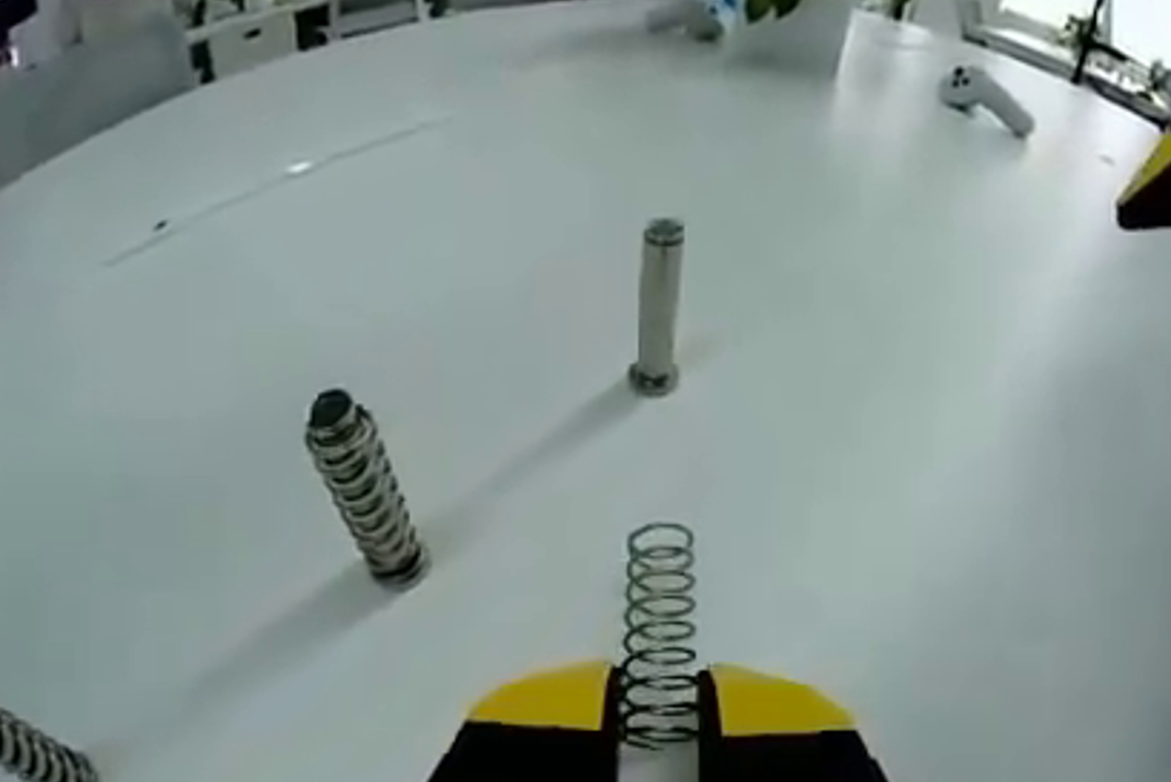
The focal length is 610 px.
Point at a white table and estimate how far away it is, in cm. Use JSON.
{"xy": [972, 393], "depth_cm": 21.6}
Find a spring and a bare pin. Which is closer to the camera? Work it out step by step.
Spring: at (662, 608), depth ≈ 14.5 cm
Bare pin: at (657, 305), depth ≈ 18.1 cm
Depths: 14.5 < 18.1
Closer to the camera: spring
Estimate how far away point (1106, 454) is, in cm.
19.6
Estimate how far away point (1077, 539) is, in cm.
16.5
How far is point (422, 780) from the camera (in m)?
0.105
